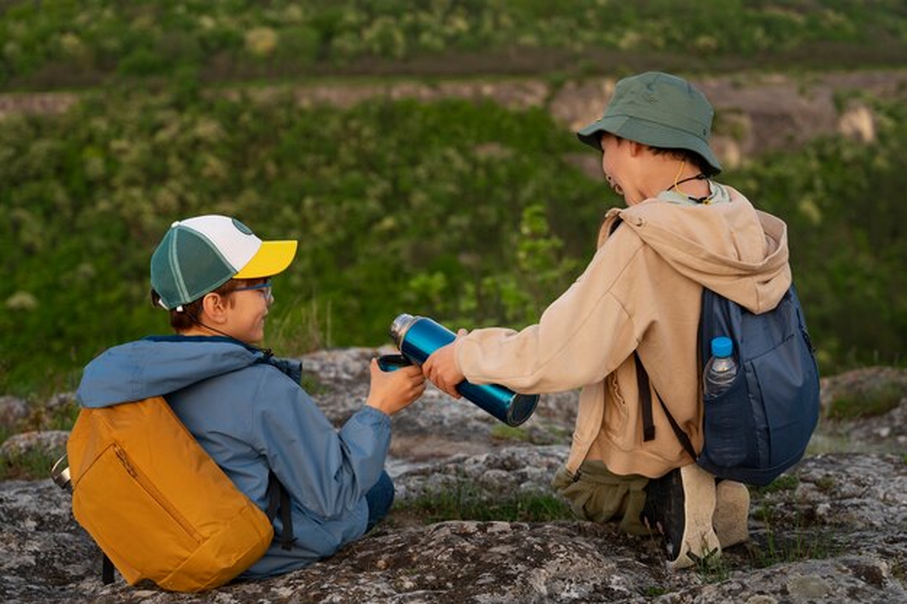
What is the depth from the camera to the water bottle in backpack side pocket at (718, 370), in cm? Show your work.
Edge pixels: (726, 336), (715, 397)
Physical size across the view ≈ 16.3 cm
Size in pixels = sqrt((726 - 715)^2 + (397 - 336)^2) = 62 px
Focal length ≈ 1090 px
Depth = focal length * physical size / size in pixels = 1090 * 16.3 / 62 = 286.6 cm
